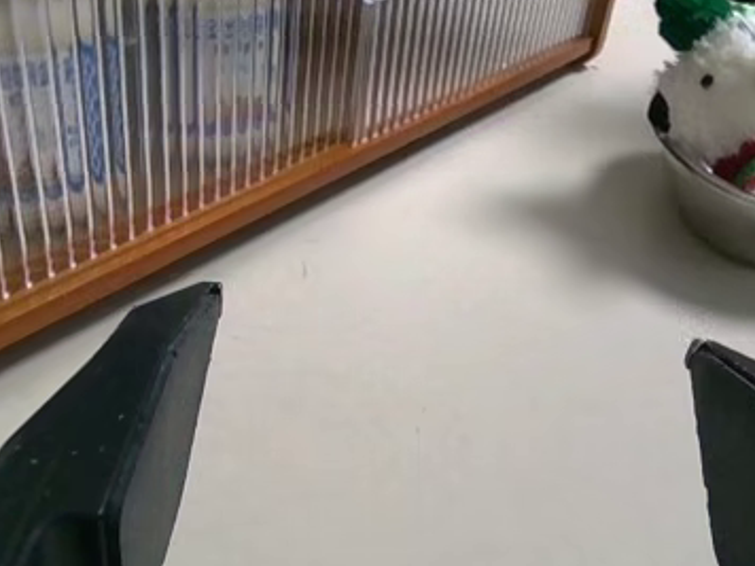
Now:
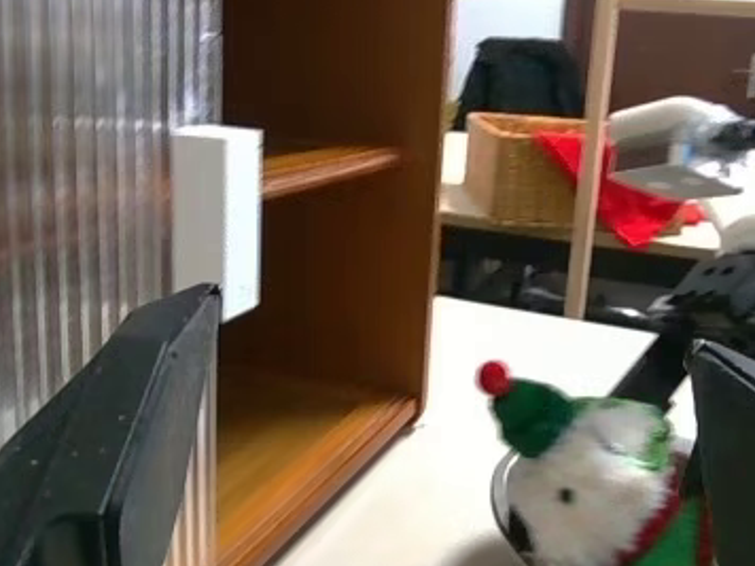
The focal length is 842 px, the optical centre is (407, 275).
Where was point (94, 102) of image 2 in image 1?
out of view
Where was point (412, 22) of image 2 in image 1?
out of view
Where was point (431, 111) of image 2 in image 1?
out of view
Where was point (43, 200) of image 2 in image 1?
out of view
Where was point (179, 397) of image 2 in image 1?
on the gripper
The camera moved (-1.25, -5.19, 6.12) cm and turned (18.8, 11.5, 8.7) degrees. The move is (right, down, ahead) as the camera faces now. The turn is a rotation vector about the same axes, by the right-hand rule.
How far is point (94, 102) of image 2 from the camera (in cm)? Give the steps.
Same point in image 1: out of view, so can't triangulate
Depth ≈ 22.2 cm
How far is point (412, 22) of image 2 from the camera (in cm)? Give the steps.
Same point in image 1: out of view, so can't triangulate
Depth ≈ 44.3 cm
